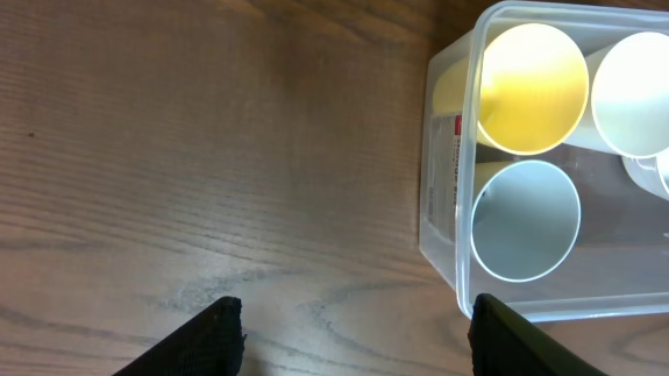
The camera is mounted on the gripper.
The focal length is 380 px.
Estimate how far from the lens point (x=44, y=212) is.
0.268 meters
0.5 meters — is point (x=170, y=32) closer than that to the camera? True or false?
true
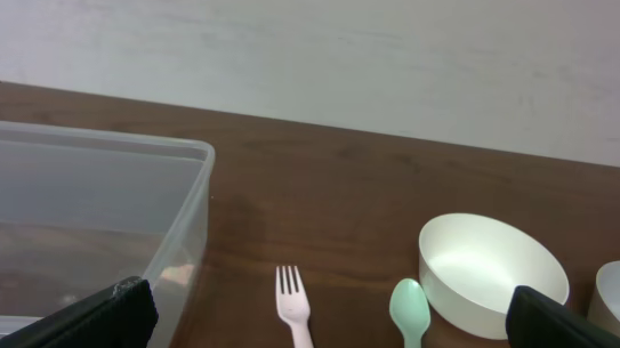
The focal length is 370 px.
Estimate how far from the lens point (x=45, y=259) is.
0.321 meters
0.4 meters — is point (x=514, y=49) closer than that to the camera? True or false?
false
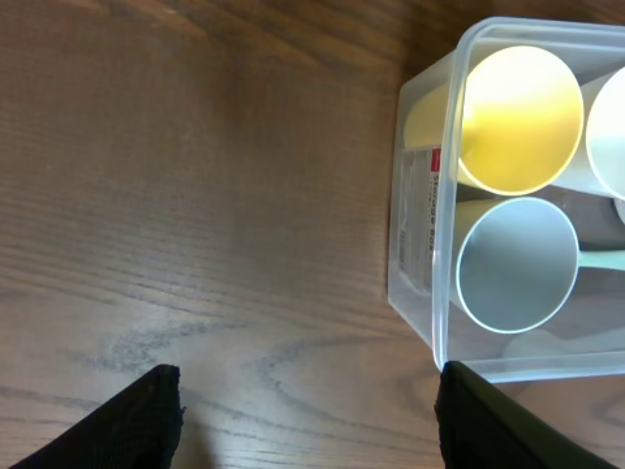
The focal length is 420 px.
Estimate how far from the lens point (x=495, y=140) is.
0.274 meters
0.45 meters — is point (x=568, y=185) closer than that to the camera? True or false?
true
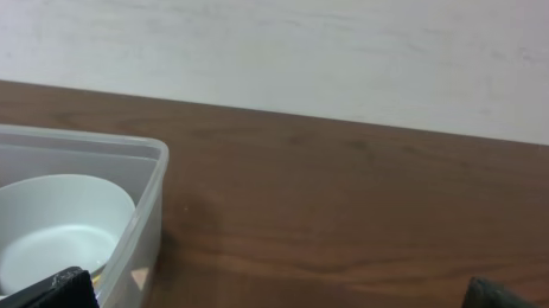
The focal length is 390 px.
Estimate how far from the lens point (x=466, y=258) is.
0.366 meters
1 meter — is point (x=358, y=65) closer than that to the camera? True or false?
true
